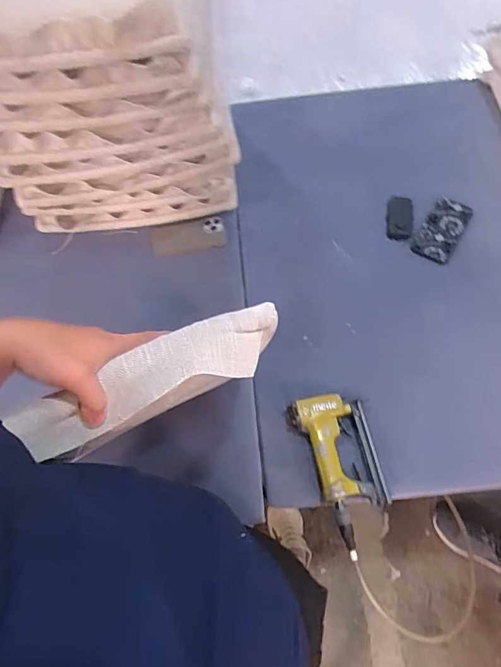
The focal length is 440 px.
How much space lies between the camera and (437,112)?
1133 millimetres

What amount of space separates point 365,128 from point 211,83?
0.546m

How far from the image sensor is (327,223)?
3.409ft

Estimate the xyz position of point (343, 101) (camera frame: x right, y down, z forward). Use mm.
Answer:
(240, -597, 1144)

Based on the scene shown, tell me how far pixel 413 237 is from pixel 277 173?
37.5cm

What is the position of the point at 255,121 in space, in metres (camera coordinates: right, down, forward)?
(0.012, -0.535, 1.122)

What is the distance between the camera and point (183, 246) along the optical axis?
1.005 metres

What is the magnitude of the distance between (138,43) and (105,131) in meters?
0.193

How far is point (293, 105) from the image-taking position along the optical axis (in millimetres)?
1164

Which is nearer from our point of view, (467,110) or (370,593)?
(467,110)

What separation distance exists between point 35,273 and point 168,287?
31.7 centimetres

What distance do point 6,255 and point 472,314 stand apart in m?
1.038

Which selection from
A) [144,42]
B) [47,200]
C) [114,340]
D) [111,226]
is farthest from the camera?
[111,226]

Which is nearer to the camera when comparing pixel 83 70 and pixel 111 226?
pixel 83 70

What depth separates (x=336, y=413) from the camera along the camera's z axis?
0.790 m

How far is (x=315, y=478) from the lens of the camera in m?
0.777

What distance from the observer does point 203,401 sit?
785mm

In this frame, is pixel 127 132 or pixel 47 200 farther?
pixel 47 200

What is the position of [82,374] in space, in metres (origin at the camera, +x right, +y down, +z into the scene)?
(-0.157, 0.039, 0.415)

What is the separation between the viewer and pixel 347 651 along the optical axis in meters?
1.350

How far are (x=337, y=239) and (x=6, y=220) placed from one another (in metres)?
0.755

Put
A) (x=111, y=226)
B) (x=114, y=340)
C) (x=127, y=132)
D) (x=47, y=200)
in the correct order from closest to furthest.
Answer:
(x=114, y=340) → (x=127, y=132) → (x=47, y=200) → (x=111, y=226)

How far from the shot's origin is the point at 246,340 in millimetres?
474
